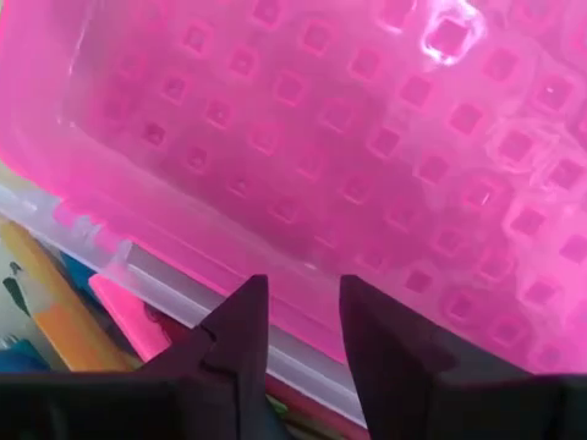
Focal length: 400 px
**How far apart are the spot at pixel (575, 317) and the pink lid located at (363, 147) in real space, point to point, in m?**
0.086

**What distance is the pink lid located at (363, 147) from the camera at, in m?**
0.125

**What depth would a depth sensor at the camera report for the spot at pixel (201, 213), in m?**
0.132

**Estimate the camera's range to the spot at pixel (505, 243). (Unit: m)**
0.127

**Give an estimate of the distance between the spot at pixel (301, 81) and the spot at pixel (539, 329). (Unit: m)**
0.110

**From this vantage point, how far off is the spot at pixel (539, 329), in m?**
0.132

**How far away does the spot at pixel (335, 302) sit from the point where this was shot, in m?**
0.135

